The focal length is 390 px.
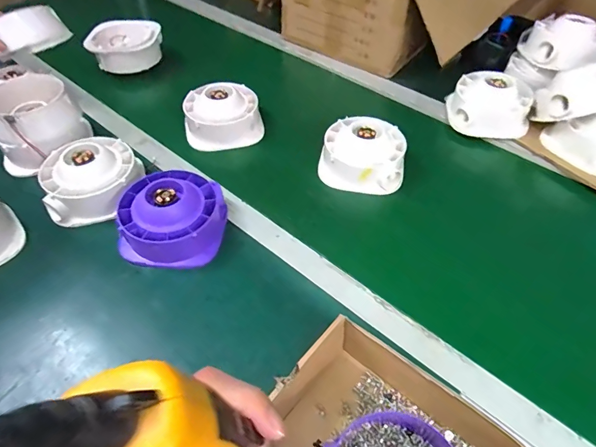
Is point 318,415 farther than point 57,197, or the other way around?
point 57,197

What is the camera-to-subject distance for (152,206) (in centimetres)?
50.1

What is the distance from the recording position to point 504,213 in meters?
0.776

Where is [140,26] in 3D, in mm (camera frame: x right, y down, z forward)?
(-337, -420, 850)

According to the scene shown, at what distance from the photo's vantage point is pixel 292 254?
0.532 m

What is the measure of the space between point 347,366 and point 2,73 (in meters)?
0.763

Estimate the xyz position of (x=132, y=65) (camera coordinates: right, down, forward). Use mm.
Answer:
(-338, -321, 809)

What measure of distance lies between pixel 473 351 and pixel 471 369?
499mm

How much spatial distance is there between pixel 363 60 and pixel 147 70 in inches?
17.86

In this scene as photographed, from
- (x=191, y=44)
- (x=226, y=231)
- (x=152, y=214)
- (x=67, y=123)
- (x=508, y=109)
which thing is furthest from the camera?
(x=191, y=44)

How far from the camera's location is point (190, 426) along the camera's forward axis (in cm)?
10.4

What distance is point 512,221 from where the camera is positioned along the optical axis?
77.6 cm

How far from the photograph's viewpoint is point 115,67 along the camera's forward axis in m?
0.801

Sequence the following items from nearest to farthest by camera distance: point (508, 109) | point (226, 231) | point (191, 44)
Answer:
point (226, 231), point (508, 109), point (191, 44)

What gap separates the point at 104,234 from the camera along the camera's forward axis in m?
0.544

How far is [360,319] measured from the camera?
1.551 ft

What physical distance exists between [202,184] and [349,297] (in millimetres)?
249

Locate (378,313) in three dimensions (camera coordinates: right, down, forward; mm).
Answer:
(97, 109, 470)

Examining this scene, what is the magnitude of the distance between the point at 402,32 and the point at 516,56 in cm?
23.8

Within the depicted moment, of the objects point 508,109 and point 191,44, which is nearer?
point 508,109

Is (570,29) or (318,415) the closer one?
(318,415)

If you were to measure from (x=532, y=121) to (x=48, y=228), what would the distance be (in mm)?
808

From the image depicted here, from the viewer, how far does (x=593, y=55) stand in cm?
71.0
